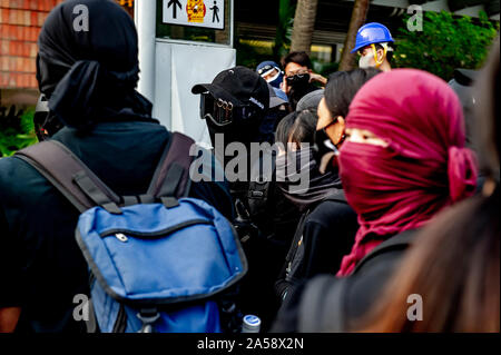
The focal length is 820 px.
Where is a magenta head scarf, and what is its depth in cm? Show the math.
Location: (406, 158)
Edges: (351, 272), (426, 74)
Size in the image = √((426 - 351)² + (272 - 74)²) = 212 px
Physical size ≈ 40.7 cm
Distance from the camera = focal length × physical size / size in the image = 820 × 40.7 / 212 = 157.4 cm
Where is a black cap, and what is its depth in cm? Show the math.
Location: (237, 88)
Edges: (194, 86), (268, 91)
Size in the image = √((268 - 194)² + (91 - 86)²) = 74 px
Physical size ≈ 21.5 cm
Distance from the camera = focal length × physical size / size in the image = 820 × 21.5 / 74 = 238.2 cm
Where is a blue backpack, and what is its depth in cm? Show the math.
Location: (149, 247)
Edges: (49, 143), (232, 329)
Size in the image = √((232 - 49)² + (329 - 143)²) = 261 px
Physical size ≈ 51.0 cm
Distance from the camera = focal length × physical size / size in the image = 820 × 51.0 / 261 = 160.2 cm
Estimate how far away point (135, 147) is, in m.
1.677
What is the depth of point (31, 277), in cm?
160.6
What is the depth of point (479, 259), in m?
1.296
